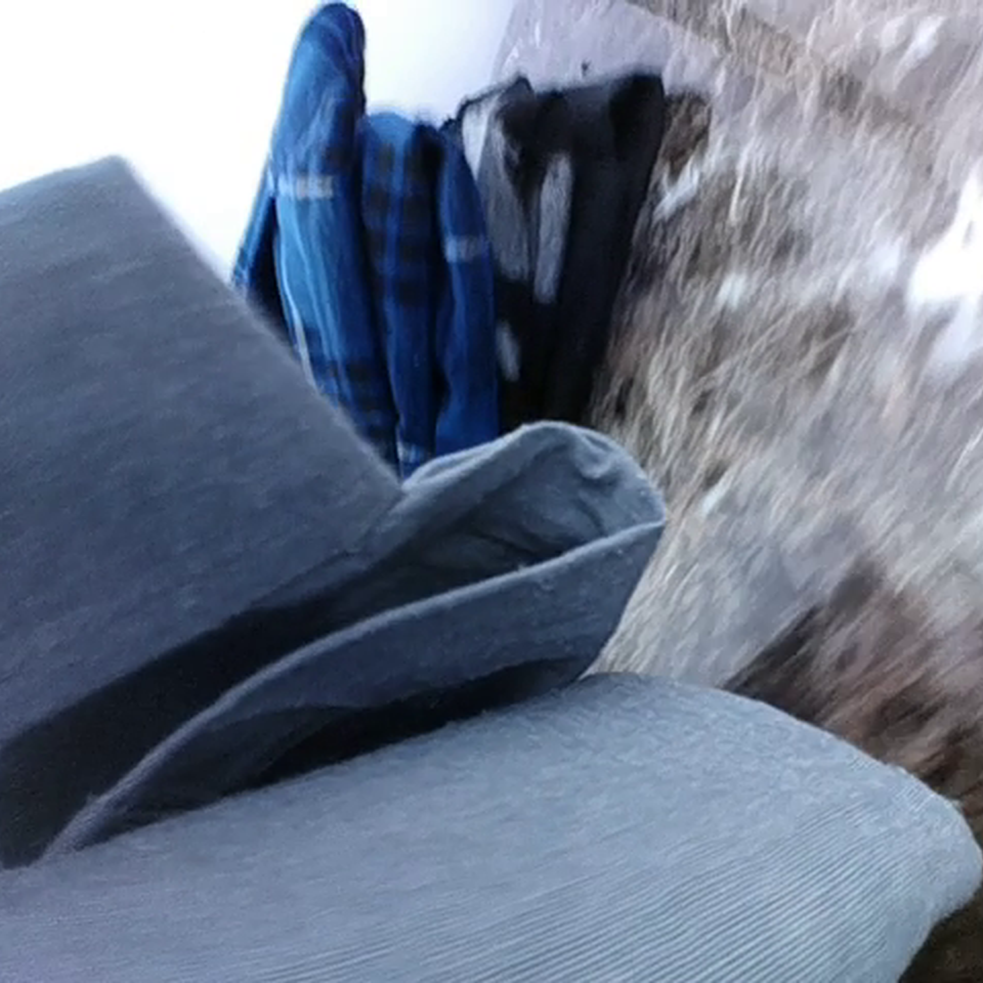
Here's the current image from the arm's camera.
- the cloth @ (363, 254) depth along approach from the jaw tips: 10 cm
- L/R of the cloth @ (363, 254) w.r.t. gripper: left
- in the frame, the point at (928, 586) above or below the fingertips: above
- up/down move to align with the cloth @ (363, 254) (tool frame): up 7 cm
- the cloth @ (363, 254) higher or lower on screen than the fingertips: higher
